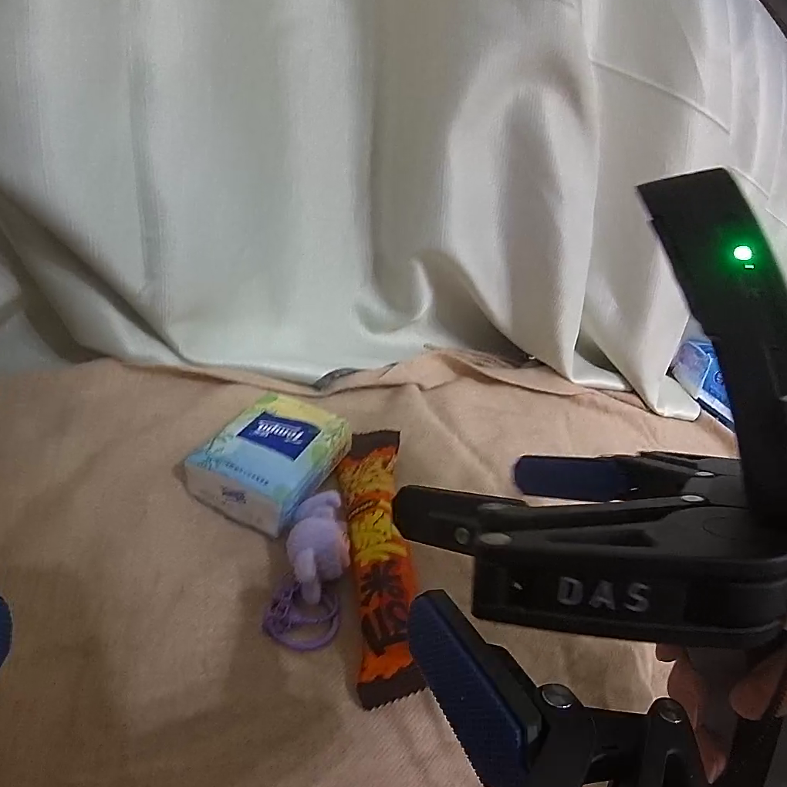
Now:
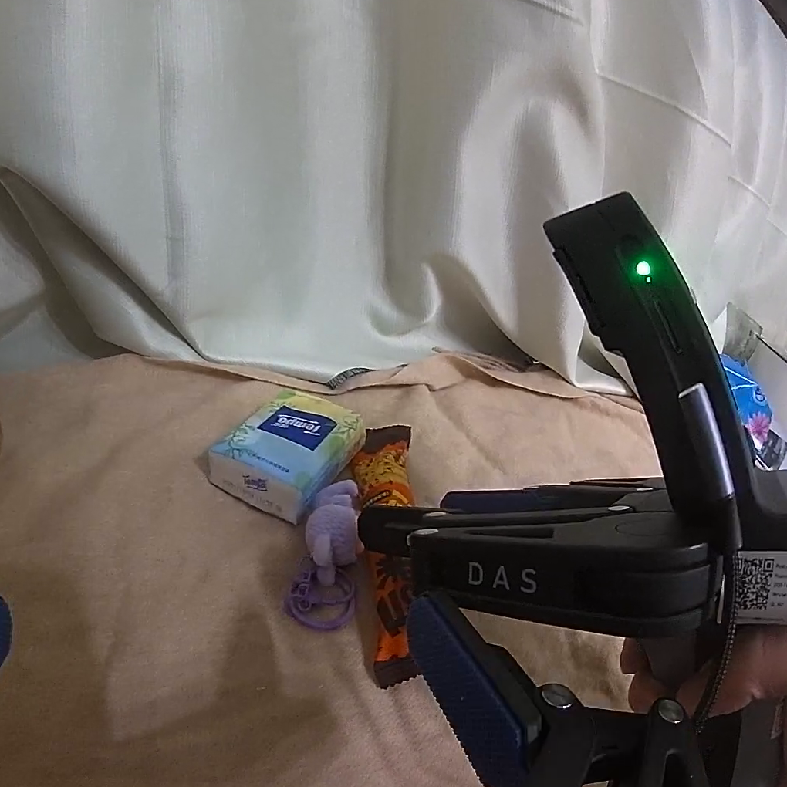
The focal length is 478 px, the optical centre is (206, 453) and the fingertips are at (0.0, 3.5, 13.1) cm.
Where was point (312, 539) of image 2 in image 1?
[294, 555]
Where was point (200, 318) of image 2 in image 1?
[182, 320]
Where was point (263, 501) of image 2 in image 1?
[243, 514]
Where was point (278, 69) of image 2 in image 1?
[256, 61]
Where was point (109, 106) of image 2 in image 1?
[78, 104]
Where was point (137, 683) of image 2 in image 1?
[114, 703]
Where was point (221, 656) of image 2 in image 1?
[199, 677]
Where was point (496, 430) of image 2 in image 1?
[490, 432]
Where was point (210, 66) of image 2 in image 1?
[183, 60]
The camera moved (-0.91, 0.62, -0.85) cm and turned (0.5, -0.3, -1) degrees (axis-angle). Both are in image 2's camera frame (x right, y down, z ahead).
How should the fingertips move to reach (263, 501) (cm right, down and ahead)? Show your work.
Same point in image 1: (243, 514)
Lens distortion: small
Without the rotation = (243, 514) rotated by (-0.5, 0.3, 1) degrees = (244, 519)
Disparity in x = 244 − 263 = -19 px
Pixels from centre = 244 − 206 = 38 px
Depth = (focal length × move right − pixels from centre × move ahead) / disparity = (478 × (-0.91) − 38 × (-0.85)) / (-19) = (-434.98 − (-32.3)) / (-19) = -402.68 / (-19) = 21.2 cm
Right of the camera = (x − centre x) × depth / focal length = (263 − 206) × 21.2 / 478 = 2.5 cm
Down from the camera = (y − centre y) × depth / focal length = (501 − 453) × 21.2 / 478 = 2.1 cm
From the fingertips = (right, down, depth) − fingertips = (2.5, 2.1, 21.2) − (0.0, 3.5, 13.1) = (2.5, -1.4, 8.1) cm
Between the fingers? no
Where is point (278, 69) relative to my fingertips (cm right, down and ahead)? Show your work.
Same point in image 1: (256, 61)
Lens distortion: too large to triangulate
Depth ≈ 20.5 cm
Right of the camera ≈ 4.1 cm
Down from the camera ≈ -22.0 cm
From the fingertips = (right, down, depth) − fingertips = (4.1, -22.0, 20.5) − (0.0, 3.5, 13.1) = (4.1, -25.5, 7.4) cm
Between the fingers? no
